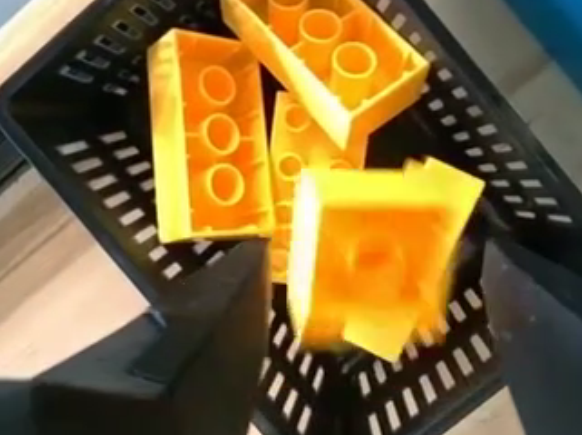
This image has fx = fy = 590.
### Give me the fingertip distance to the black bin at (546, 227). Answer in a sentence.
It measures 9.4 centimetres.

